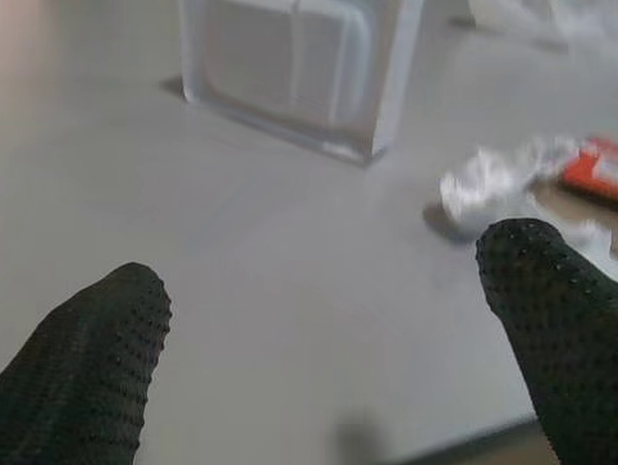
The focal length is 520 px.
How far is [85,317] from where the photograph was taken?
72 millimetres

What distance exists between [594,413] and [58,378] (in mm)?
69

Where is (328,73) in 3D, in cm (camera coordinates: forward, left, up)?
(27.1, -1.0, 8.2)

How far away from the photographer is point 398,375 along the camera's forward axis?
173 mm

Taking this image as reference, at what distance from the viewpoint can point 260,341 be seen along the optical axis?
180 millimetres

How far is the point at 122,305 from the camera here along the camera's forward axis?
0.079 meters

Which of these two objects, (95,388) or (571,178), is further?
(571,178)

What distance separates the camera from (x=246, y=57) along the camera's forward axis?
0.965ft

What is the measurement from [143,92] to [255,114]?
9.7cm

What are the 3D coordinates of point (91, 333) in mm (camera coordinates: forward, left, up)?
(69, 30, -14)

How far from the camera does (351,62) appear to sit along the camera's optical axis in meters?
0.262

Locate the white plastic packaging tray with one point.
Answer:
(302,41)

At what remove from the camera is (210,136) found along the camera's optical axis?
305 millimetres

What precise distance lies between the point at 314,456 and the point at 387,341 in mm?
52

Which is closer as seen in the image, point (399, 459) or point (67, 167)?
point (399, 459)

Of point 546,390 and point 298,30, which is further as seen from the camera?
point 298,30

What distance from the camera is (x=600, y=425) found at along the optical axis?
6.8cm

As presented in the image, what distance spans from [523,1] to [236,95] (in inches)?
13.65
